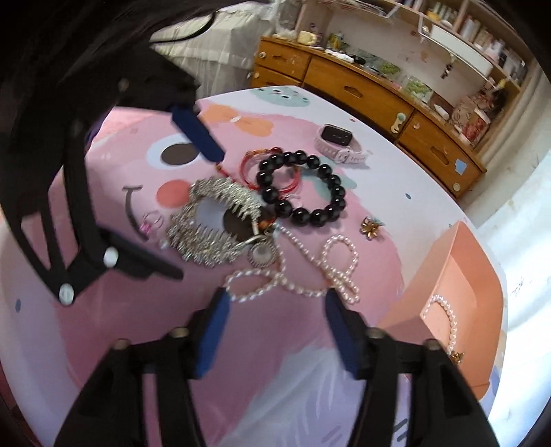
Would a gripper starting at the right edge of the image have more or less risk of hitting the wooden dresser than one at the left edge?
More.
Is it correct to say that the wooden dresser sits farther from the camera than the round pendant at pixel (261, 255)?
Yes.
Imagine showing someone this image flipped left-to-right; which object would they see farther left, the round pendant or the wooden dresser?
The wooden dresser.
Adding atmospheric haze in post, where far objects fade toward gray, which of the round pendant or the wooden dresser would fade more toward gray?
The wooden dresser.
